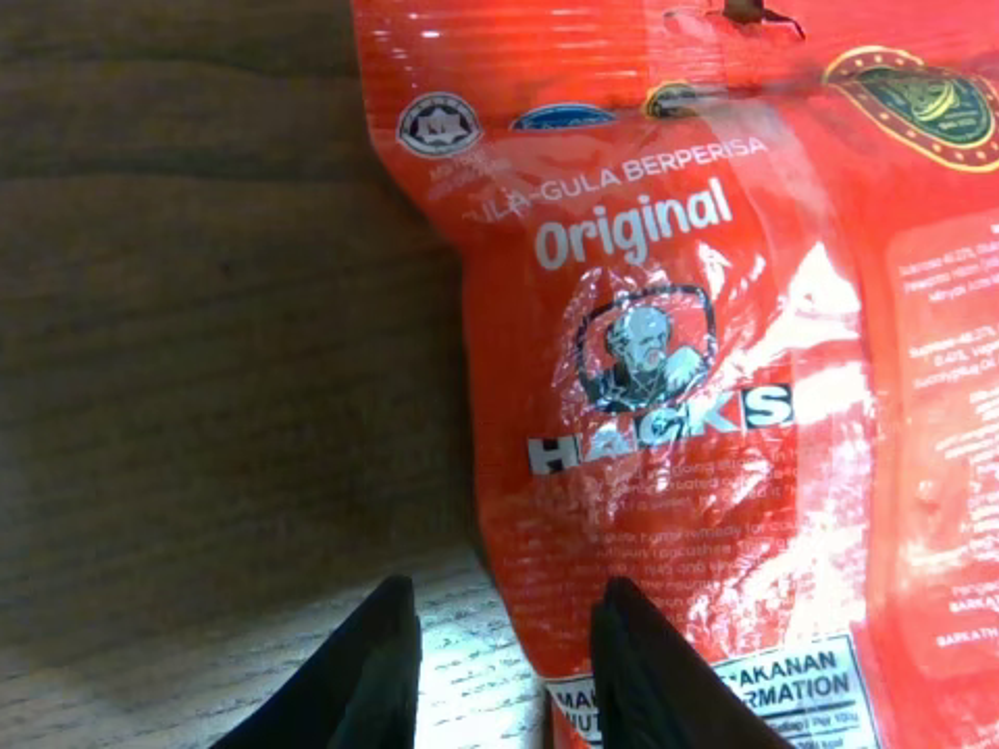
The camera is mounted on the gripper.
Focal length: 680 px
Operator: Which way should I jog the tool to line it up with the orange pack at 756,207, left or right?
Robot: right
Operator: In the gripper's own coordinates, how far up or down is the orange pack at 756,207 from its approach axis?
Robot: 5.4 cm up
